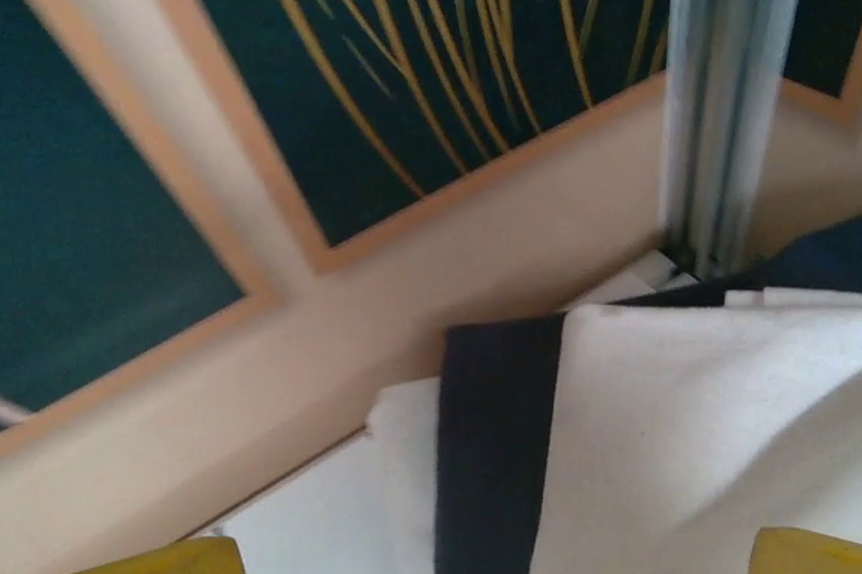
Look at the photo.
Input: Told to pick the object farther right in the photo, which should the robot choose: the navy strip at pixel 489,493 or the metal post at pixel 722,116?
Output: The metal post.
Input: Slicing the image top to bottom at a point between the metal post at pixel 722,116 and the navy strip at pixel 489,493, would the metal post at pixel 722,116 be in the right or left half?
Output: Right.
